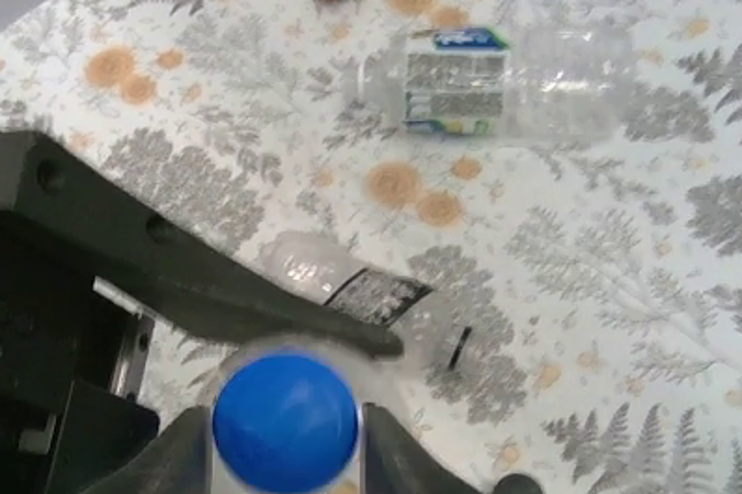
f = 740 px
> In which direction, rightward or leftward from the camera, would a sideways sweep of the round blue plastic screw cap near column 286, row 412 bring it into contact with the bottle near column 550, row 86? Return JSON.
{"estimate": "rightward"}
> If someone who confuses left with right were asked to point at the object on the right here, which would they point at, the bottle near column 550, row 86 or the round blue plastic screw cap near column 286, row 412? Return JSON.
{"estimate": "the round blue plastic screw cap"}
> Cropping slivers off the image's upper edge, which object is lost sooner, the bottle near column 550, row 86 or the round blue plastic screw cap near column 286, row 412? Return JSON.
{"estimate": "the bottle"}
